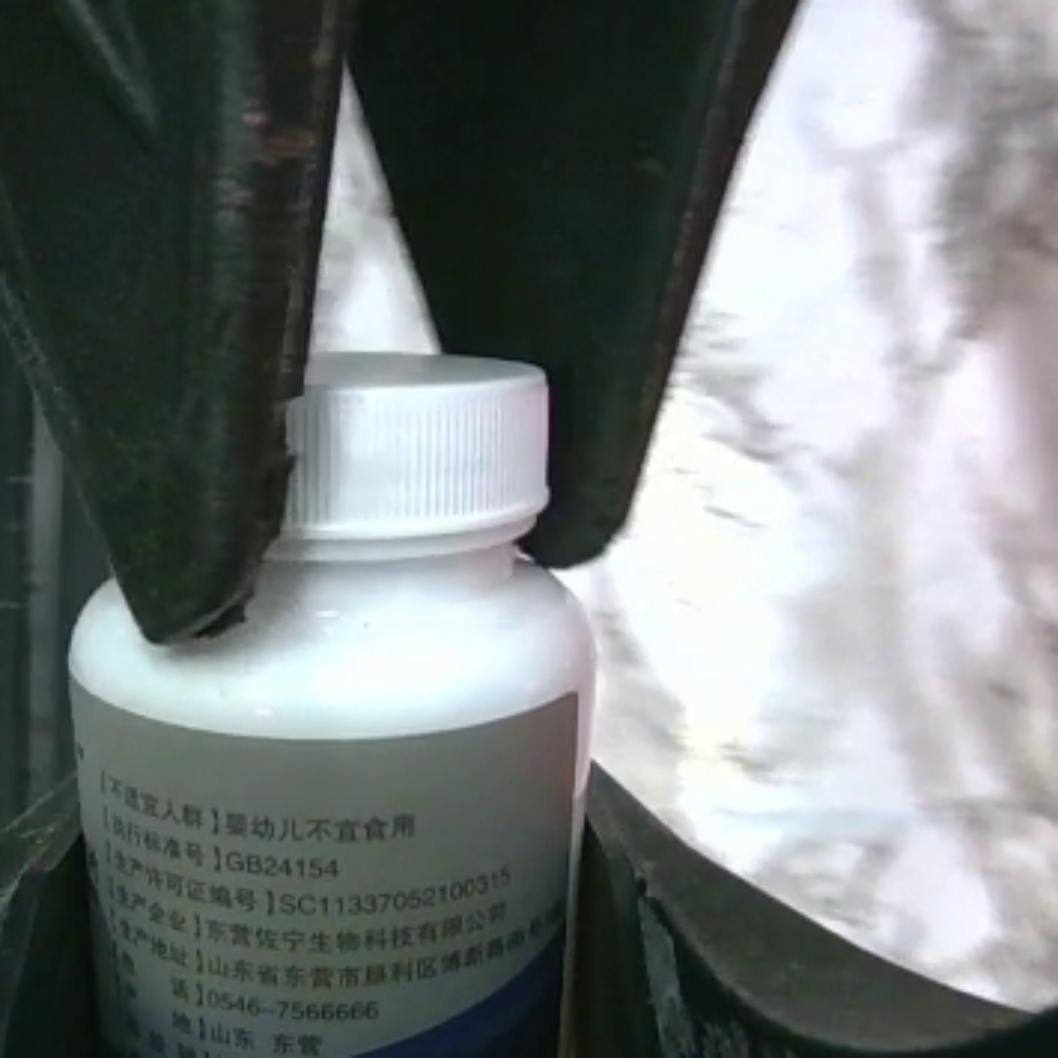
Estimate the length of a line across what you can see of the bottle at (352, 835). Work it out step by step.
Actual span ≈ 4.6 cm
Opposite edges: (87, 857), (583, 816)
Span in the image = sqrt((583 - 87)^2 + (857 - 816)^2) = 498 px
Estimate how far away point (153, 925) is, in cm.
10.1
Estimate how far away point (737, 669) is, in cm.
37.4
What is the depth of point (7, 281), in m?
0.09
